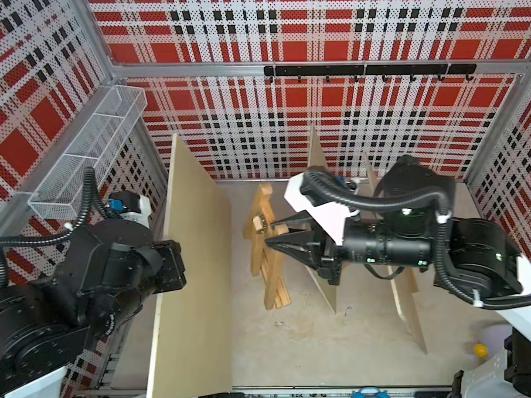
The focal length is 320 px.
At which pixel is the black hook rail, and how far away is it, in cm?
(441, 70), 90.9 cm
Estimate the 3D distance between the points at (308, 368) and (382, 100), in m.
0.82
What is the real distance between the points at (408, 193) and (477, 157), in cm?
102.7
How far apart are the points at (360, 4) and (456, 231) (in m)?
0.69
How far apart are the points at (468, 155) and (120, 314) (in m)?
1.21
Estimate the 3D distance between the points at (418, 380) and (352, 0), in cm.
96.8
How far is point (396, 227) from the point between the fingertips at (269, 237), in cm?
17.9
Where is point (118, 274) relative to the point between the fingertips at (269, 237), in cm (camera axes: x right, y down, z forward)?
-14.2, 2.8, -11.2
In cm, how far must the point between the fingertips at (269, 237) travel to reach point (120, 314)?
19.3
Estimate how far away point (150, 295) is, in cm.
42.7
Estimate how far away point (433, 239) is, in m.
0.34
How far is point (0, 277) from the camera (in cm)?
32.7
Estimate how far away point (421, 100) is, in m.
1.02
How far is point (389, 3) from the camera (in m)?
0.80
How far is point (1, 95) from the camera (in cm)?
59.9
